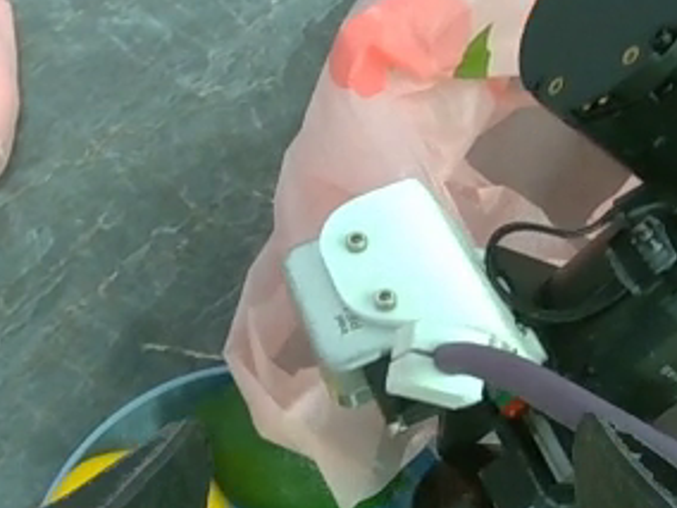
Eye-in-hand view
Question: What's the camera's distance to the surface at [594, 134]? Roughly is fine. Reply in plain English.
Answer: From the lens, the surface at [594, 134] is about 0.22 m away.

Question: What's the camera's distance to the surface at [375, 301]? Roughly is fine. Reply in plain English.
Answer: From the lens, the surface at [375, 301] is about 0.23 m away.

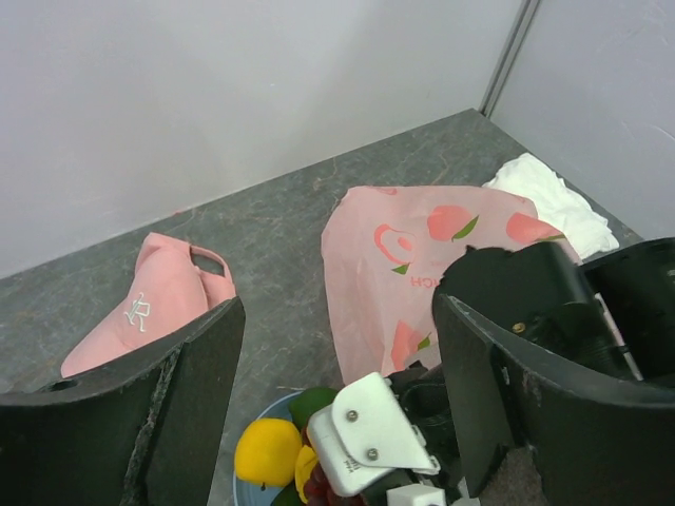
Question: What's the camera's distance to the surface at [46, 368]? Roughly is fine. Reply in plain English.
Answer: From the lens, the surface at [46, 368] is about 0.56 m away.

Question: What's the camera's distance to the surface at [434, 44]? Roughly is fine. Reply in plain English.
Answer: From the lens, the surface at [434, 44] is about 0.80 m away.

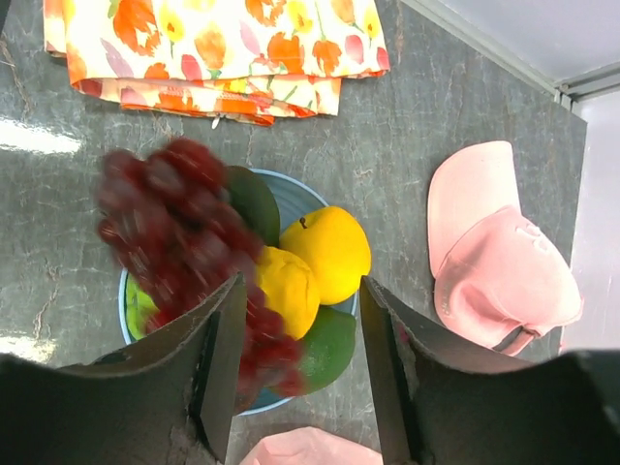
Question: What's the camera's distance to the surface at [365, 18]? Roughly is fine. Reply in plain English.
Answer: From the lens, the surface at [365, 18] is about 0.36 m away.

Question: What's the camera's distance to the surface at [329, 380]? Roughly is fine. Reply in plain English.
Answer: From the lens, the surface at [329, 380] is about 0.30 m away.

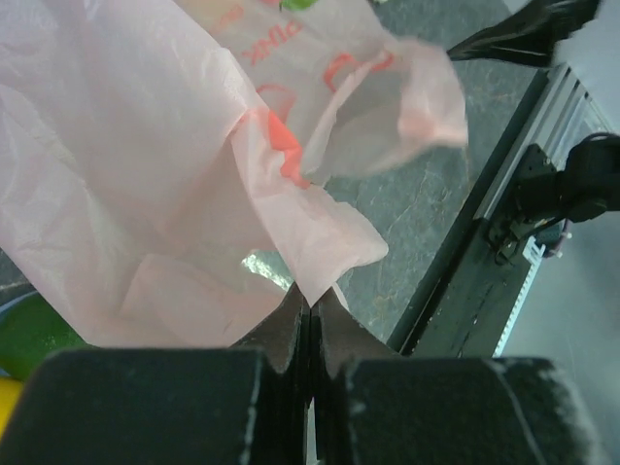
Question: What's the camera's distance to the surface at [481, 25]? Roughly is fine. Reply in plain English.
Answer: From the lens, the surface at [481, 25] is about 0.57 m away.

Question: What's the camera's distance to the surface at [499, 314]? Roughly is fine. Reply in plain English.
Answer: From the lens, the surface at [499, 314] is about 0.51 m away.

